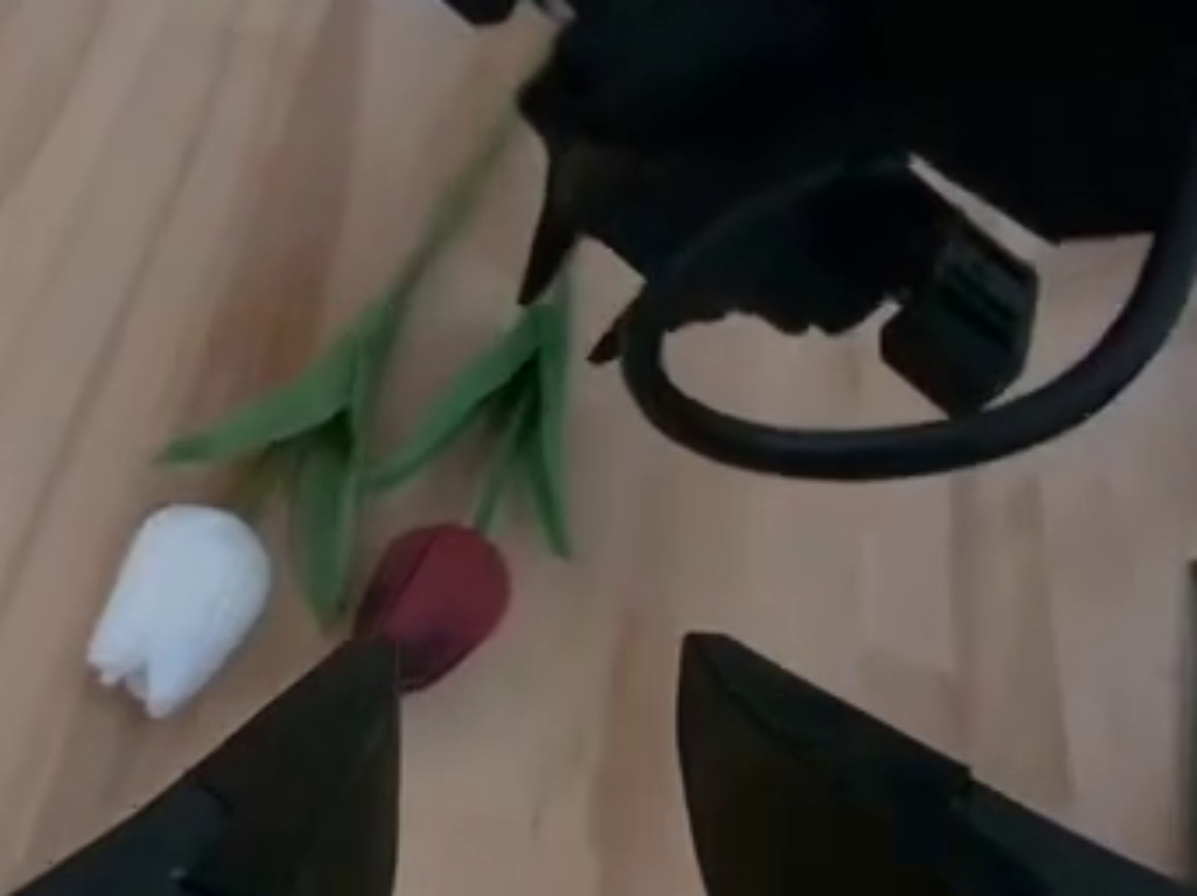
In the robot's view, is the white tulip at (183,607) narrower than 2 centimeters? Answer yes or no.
No.

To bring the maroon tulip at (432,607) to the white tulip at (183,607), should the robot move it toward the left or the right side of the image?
left

